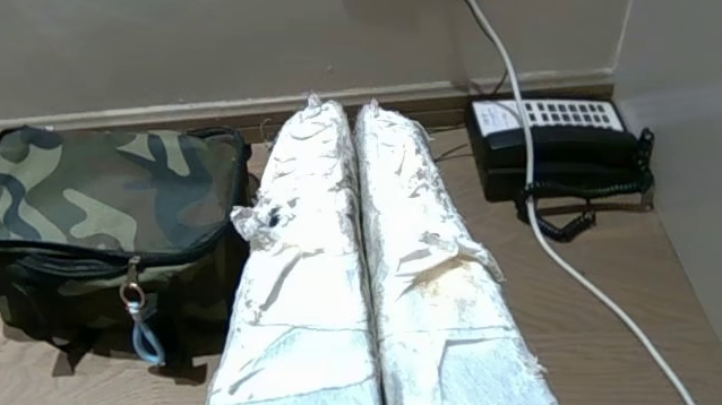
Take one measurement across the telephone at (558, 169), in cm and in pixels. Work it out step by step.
Actual span ~ 21.6 cm
Opposite edges: (478, 171), (648, 168)
Apparent span = sqrt((648 - 478)**2 + (171 - 168)**2) = 170 px
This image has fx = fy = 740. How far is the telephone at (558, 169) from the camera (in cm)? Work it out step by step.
Distance = focal length * actual span / apparent span = 740 * 21.6 / 170 = 94.0 cm
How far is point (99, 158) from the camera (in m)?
0.86
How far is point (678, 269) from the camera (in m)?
0.88
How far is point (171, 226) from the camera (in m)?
0.79
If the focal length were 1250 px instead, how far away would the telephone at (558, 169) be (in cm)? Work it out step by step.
Distance = focal length * actual span / apparent span = 1250 * 21.6 / 170 = 158.8 cm
